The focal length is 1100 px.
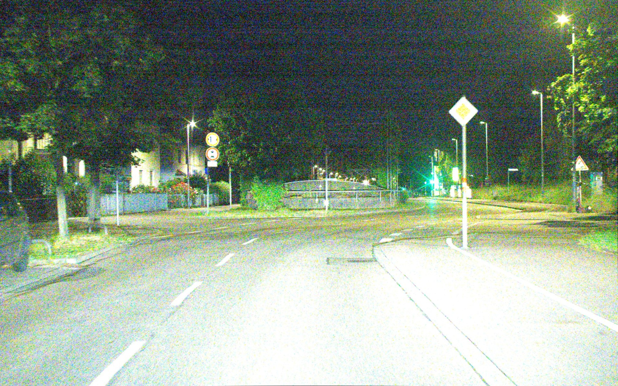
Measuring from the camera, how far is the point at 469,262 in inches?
714

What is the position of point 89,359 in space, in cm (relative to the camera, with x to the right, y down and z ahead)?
(-178, 139, 905)

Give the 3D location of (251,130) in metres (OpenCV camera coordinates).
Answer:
(-2.57, -2.70, 51.16)

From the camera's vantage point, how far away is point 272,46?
5249 centimetres

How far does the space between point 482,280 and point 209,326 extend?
5.36 m

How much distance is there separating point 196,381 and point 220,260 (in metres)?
12.0

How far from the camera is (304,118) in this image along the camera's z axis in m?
51.0

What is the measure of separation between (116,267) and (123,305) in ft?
20.8

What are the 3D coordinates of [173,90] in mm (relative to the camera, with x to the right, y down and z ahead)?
(-4454, -3270, 36777)

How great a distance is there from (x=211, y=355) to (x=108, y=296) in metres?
5.37

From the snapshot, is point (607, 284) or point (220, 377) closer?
point (220, 377)

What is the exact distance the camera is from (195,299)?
13.3 m

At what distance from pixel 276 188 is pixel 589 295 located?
39.5m

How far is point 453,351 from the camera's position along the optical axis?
9.64 m

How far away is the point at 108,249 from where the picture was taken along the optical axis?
2312 centimetres

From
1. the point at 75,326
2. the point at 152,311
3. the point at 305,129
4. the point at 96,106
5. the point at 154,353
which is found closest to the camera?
the point at 154,353

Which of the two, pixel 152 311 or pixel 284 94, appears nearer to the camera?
pixel 152 311

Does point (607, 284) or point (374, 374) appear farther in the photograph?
point (607, 284)

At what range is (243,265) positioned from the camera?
18361 mm

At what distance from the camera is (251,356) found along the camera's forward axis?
9.10 metres

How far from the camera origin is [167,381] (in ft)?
26.4

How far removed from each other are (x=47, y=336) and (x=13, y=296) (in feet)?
14.9

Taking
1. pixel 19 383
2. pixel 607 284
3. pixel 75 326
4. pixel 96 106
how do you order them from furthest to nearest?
pixel 96 106 → pixel 607 284 → pixel 75 326 → pixel 19 383
